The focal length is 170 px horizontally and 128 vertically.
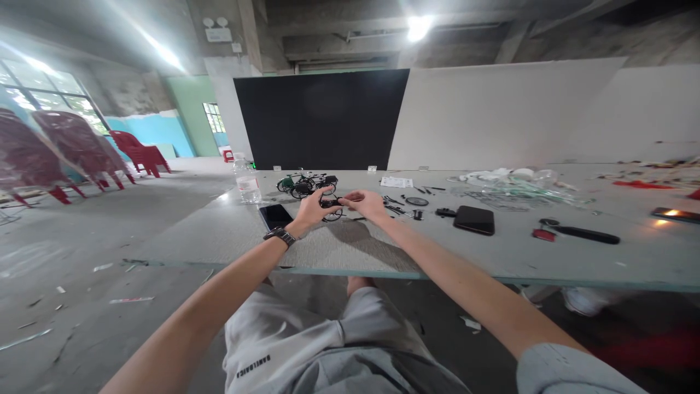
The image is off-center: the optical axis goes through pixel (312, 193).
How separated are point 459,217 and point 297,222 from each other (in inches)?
17.77

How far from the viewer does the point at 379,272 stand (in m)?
0.312

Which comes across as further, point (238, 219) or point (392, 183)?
point (392, 183)

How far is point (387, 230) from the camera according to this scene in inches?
13.54

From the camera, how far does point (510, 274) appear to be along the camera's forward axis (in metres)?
0.303

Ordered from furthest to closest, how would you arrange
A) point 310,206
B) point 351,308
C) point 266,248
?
point 351,308
point 310,206
point 266,248

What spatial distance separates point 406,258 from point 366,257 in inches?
3.05

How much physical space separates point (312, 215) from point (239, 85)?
911mm

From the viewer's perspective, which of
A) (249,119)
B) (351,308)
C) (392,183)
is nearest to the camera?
(351,308)

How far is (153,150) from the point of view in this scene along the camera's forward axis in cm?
337.8

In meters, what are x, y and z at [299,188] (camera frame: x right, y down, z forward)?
(-0.043, -0.023, 0.582)

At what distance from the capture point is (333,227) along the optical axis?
0.442m

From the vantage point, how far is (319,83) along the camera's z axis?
755mm

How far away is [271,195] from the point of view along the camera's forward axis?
669mm

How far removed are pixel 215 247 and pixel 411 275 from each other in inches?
16.17

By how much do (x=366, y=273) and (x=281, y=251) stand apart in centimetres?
16.7

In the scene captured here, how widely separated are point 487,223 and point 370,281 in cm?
51.2

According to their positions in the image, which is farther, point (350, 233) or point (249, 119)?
point (249, 119)

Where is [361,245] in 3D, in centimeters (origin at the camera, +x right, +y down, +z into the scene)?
(11.0, 15.1, 37.6)

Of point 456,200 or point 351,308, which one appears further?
point 456,200

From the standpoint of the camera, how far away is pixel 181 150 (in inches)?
226.90

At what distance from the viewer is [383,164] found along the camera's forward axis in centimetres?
97.6

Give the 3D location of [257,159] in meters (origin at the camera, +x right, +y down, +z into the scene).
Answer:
(-0.332, -0.278, 1.024)
